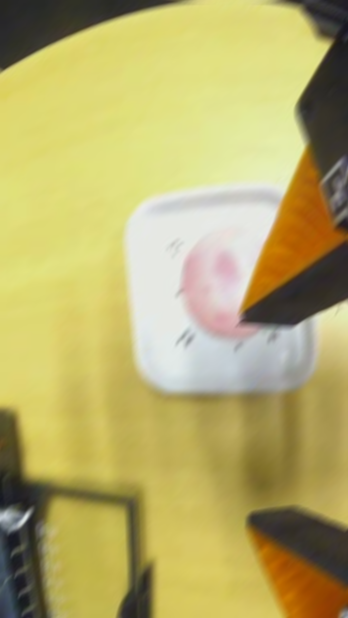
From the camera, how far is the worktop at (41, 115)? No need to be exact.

~37 cm

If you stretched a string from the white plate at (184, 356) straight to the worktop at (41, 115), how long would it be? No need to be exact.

~30 cm

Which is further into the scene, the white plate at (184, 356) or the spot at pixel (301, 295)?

The white plate at (184, 356)

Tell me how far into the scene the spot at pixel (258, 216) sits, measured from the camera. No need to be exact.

~30 cm

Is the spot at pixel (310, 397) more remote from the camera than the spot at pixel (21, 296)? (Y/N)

N

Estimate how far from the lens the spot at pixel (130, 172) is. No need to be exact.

~33 cm

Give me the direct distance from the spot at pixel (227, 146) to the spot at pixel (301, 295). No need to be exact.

~23 cm

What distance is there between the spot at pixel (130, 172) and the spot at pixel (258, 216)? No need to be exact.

~13 cm

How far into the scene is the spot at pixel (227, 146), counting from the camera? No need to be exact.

~31 cm

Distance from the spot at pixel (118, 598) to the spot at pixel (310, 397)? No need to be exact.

~28 cm

